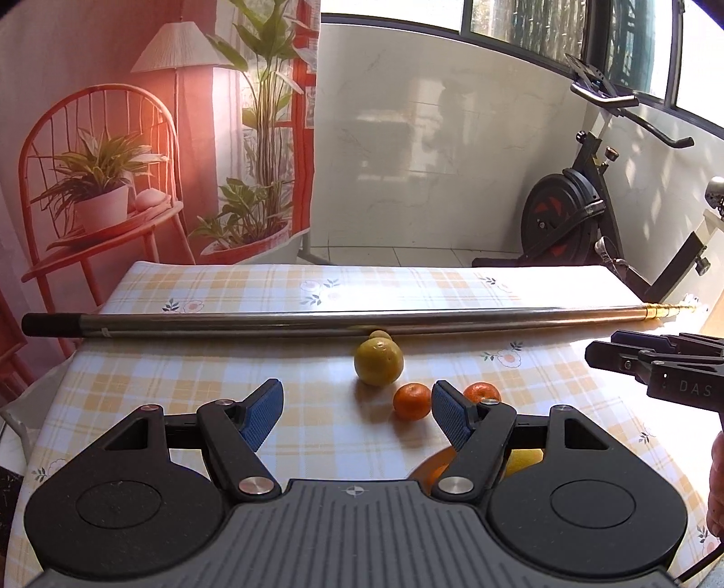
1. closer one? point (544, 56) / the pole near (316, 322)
The pole near (316, 322) is nearer the lens.
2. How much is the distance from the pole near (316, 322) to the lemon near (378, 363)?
My estimate is 9.0cm.
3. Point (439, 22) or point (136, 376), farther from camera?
Point (439, 22) is further.
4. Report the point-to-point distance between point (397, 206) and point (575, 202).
About 76.2cm, straight-line.
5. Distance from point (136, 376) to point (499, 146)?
About 154.1cm, straight-line.
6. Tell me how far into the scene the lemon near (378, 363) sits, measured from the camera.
29.8cm.
